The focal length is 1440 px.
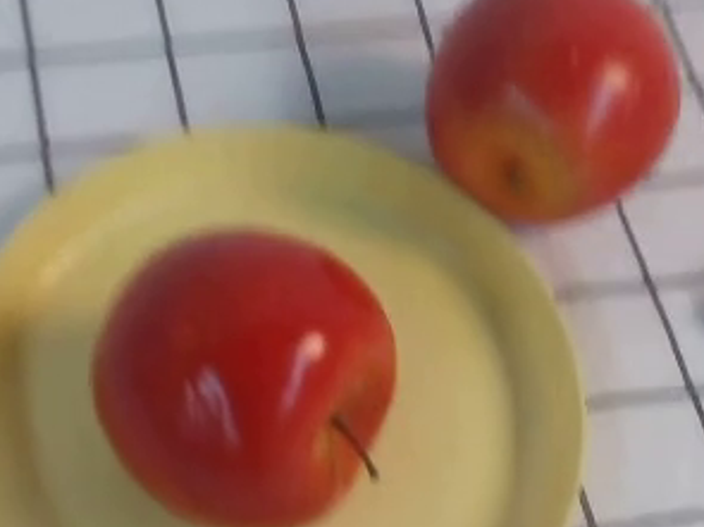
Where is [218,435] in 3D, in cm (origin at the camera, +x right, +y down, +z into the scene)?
(-3.3, 4.2, 35.5)

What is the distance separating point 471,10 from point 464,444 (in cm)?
13.9

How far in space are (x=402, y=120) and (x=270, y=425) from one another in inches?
7.14

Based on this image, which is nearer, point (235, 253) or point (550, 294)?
point (235, 253)

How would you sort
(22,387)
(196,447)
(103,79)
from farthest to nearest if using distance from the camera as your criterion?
(103,79)
(22,387)
(196,447)

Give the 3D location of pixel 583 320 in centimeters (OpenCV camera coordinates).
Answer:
(7.7, 1.9, 47.9)

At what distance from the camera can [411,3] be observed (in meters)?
0.543

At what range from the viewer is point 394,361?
402 mm

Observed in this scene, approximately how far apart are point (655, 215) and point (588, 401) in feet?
0.265

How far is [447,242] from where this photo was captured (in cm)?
47.8

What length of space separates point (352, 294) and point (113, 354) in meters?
0.065

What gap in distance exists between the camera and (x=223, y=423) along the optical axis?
1.168 feet

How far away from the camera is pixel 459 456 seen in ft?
1.457

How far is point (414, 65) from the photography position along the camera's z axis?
20.75 inches

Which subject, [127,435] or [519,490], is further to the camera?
[519,490]

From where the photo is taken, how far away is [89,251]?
46.0 centimetres

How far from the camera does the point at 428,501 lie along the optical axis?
17.14 inches

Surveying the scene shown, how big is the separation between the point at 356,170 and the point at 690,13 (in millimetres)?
165

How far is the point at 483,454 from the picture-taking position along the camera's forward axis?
1.462 ft

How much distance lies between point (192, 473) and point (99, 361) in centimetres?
5.0

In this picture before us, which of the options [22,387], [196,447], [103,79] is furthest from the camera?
[103,79]

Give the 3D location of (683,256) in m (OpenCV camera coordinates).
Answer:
(0.114, -0.003, 0.498)

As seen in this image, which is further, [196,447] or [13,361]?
[13,361]
